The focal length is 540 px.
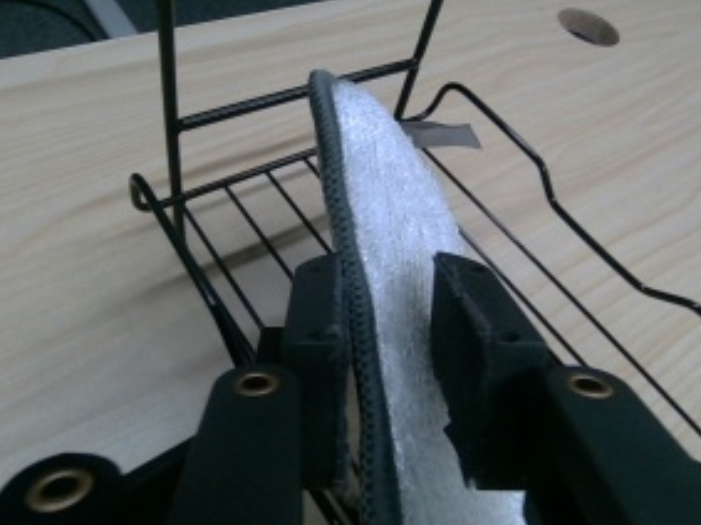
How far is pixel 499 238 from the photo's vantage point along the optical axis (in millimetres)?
260

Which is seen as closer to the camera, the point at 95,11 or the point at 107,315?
the point at 107,315

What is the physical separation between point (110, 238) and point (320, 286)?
0.497 feet

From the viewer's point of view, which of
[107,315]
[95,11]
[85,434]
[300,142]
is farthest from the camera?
[95,11]

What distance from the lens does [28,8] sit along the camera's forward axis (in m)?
1.430

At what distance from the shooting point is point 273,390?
6.8 centimetres

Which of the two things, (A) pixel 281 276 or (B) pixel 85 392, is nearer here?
(B) pixel 85 392

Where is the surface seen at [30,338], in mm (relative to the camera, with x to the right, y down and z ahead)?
(-111, 26, 183)

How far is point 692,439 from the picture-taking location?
218mm

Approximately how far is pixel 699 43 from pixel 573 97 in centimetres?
17.2

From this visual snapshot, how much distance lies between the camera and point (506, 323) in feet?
0.260

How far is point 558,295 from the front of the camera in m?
0.247

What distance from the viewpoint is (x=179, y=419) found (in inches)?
7.04

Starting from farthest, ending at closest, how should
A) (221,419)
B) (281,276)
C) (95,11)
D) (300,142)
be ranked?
(95,11) > (300,142) > (281,276) > (221,419)

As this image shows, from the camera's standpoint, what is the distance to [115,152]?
0.780 ft

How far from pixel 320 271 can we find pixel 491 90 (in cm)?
27.2

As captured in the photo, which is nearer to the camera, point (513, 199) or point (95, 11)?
point (513, 199)

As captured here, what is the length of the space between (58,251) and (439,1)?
0.566 ft

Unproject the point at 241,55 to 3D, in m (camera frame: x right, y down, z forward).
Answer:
(-0.060, -0.114, 0.295)

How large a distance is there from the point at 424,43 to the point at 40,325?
0.583 feet

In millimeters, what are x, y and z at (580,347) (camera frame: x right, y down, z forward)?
(99, 37, 233)

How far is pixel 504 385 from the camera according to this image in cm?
7.5

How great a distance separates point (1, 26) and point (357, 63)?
1.478 m
